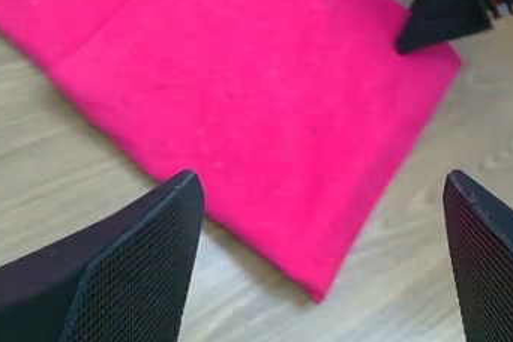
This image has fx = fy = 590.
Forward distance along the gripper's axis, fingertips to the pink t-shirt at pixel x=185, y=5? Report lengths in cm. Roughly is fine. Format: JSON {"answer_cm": 24}
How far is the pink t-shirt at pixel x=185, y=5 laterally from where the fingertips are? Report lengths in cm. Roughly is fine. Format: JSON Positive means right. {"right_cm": -11}
